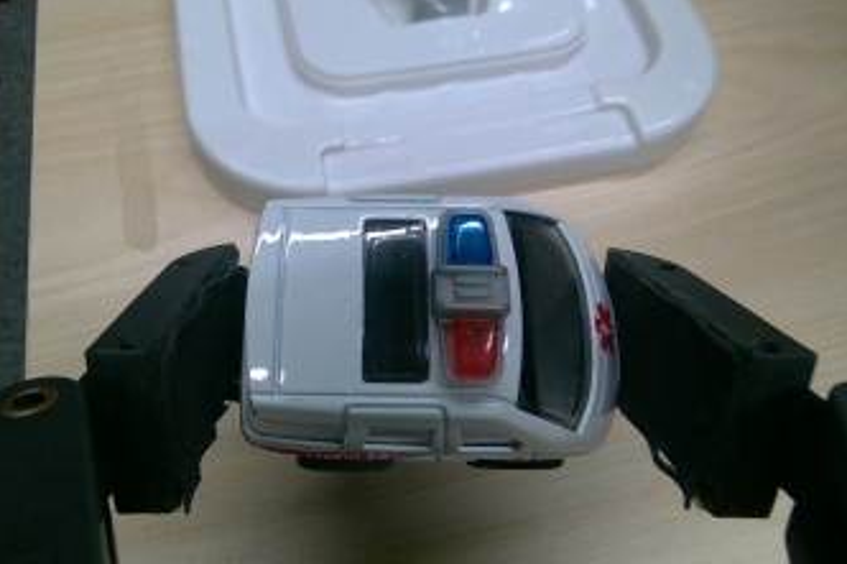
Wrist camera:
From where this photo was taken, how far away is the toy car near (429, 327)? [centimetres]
approximately 7.8 centimetres
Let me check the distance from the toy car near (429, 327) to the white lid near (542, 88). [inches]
approximately 4.9 inches
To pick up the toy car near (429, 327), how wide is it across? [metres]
approximately 0.054 metres
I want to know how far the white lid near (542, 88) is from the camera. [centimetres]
approximately 17.4 centimetres
